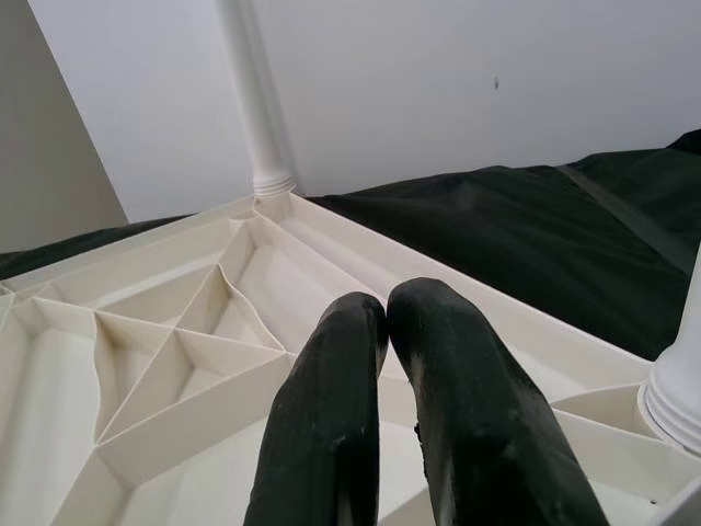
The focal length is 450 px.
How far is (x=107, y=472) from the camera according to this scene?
0.199 metres

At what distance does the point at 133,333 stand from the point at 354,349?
0.289 metres

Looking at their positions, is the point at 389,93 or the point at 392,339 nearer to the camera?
the point at 392,339

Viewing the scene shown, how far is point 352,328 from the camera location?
0.077m

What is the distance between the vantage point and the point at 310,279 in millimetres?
360

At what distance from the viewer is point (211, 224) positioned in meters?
0.464

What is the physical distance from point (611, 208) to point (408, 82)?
25.6cm

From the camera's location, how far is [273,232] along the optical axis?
433 millimetres

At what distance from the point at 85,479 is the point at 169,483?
0.119 ft

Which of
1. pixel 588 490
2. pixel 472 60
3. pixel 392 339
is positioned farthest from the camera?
pixel 472 60

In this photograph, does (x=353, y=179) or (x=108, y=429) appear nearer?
(x=108, y=429)

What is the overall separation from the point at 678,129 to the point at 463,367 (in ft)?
1.780

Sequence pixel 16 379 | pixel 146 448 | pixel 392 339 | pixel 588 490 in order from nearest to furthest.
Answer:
pixel 588 490, pixel 392 339, pixel 146 448, pixel 16 379

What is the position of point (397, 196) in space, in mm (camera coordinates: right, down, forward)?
(56, -72, 532)

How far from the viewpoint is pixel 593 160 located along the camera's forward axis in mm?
520

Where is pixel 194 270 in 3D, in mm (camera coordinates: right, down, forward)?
(-134, 12, 381)

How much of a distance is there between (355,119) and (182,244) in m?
0.251

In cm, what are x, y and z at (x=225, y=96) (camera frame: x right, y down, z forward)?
(-15.7, -20.0, 55.4)

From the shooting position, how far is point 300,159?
568 millimetres

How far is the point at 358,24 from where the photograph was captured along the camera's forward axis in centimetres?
49.3

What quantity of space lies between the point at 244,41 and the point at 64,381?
1.320 feet

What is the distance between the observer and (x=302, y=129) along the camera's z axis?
0.552 m

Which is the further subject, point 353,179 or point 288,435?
point 353,179
